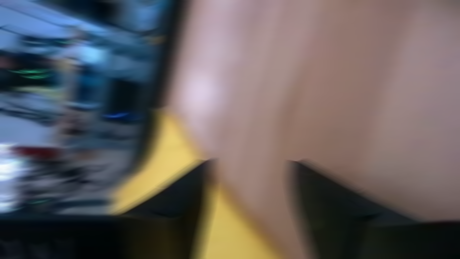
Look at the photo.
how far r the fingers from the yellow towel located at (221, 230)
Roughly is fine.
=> roughly 80 millimeters
